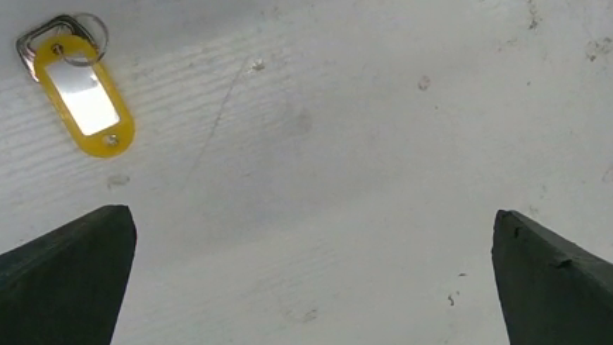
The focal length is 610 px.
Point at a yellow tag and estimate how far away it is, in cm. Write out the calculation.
Pixel: (68, 69)
Endpoints: (52, 37), (114, 154)
Size in pixels = √((114 − 52)² + (154 − 37)²) = 132 px
Real size ≈ 4.8 cm
Distance from the camera = focal length × real size / size in pixels = 610 × 4.8 / 132 = 22.2 cm
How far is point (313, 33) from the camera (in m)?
0.24
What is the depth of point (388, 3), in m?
0.25
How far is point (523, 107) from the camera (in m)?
0.30
